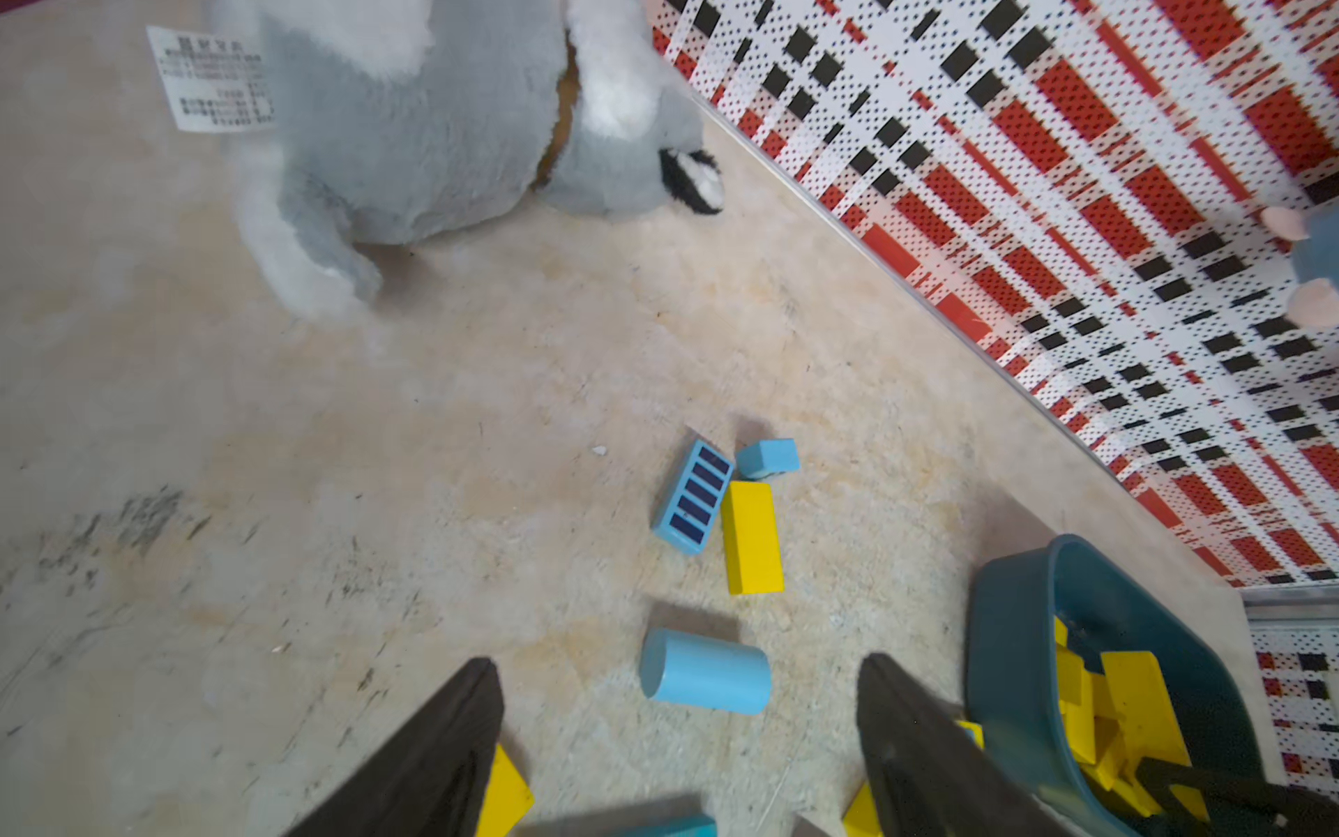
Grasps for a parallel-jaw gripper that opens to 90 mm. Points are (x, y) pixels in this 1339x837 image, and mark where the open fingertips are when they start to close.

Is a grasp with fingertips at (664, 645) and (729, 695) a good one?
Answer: No

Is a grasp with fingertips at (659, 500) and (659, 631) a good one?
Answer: No

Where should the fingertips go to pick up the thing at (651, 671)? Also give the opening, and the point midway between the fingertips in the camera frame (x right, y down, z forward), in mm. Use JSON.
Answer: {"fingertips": [[691, 732], [703, 614]], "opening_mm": 51, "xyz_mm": [11, 124, 242]}

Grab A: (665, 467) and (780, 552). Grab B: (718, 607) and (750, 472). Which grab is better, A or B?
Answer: A

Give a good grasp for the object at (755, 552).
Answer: [[687, 577], [692, 429]]

